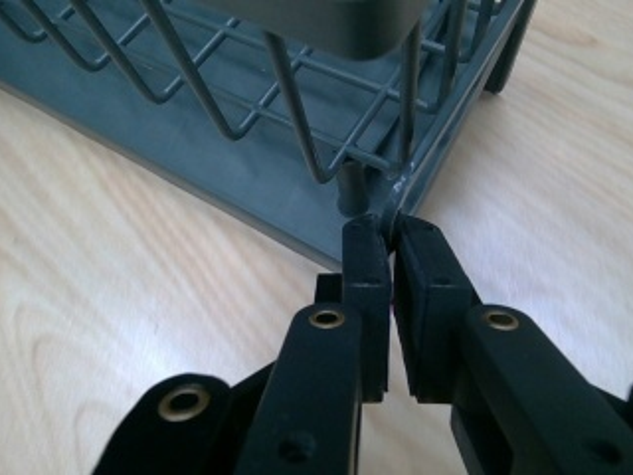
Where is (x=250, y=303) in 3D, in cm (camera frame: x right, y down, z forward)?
(-2.1, 2.2, 14.3)

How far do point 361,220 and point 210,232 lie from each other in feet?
0.239

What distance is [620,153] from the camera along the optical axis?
0.143m

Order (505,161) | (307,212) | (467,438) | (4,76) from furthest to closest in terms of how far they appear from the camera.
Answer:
(4,76) → (505,161) → (307,212) → (467,438)

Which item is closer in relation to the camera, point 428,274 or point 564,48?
point 428,274

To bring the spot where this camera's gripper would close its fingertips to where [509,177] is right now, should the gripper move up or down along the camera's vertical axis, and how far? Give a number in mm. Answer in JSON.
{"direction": "up", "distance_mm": 28}

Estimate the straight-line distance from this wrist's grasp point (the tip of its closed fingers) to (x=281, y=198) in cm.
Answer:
3.8

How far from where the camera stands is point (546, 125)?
0.152m

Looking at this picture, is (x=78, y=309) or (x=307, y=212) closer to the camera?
(x=307, y=212)

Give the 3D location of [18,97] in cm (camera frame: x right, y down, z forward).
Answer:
(-12.7, -6.0, 19.4)

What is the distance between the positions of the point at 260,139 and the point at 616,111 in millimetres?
130

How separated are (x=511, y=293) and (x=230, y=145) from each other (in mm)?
102

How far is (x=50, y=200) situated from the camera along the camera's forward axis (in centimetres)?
17.3

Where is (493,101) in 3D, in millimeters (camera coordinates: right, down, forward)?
(68, -52, 160)

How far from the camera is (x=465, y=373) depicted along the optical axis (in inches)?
2.82

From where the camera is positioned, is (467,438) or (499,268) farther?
(499,268)

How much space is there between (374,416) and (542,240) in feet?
0.254

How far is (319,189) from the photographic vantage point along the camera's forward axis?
0.126 meters

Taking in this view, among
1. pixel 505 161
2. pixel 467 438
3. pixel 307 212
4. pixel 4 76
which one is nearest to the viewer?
pixel 467 438

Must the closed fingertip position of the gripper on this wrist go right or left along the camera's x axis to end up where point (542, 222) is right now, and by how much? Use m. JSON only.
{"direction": "right", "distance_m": 0.058}

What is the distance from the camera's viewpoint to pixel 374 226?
9.8 centimetres

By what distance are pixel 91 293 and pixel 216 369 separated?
0.177 ft

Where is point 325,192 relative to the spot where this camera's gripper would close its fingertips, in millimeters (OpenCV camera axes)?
(-15, -19, 14)

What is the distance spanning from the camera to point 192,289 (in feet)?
0.487

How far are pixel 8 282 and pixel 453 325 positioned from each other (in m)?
0.159

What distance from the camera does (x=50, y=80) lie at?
0.181 metres

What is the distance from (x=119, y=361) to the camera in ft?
0.467
